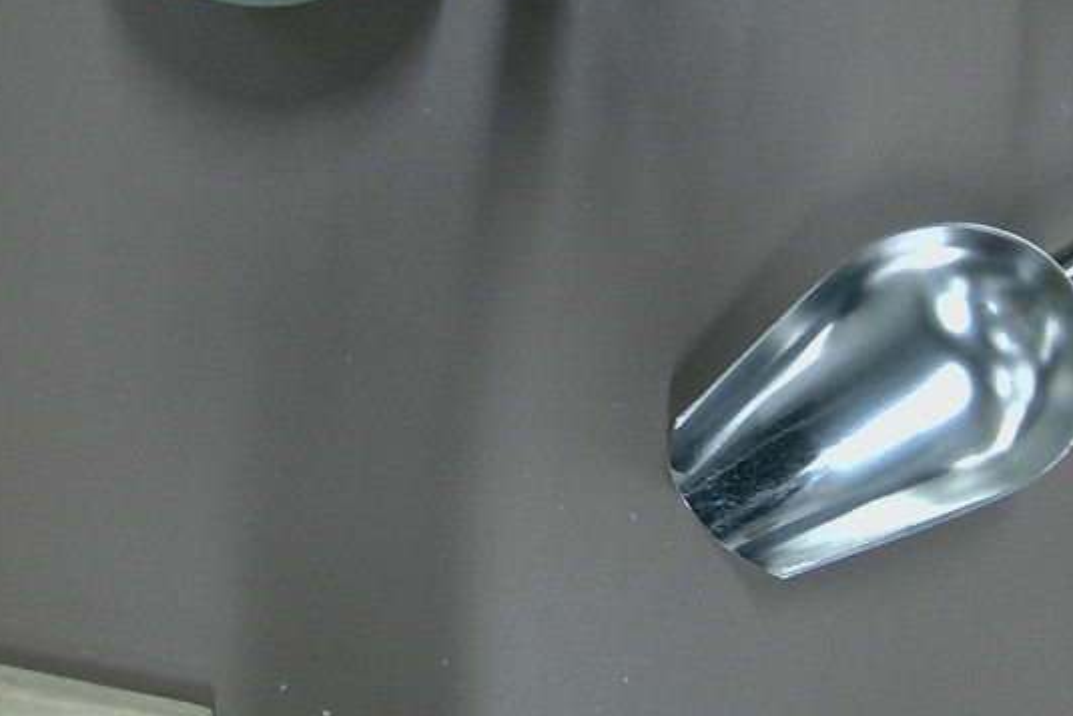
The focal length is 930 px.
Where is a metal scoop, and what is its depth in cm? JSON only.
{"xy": [929, 380], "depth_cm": 32.7}
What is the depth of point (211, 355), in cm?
36.7
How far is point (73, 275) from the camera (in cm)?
36.9
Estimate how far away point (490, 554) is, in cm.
36.1
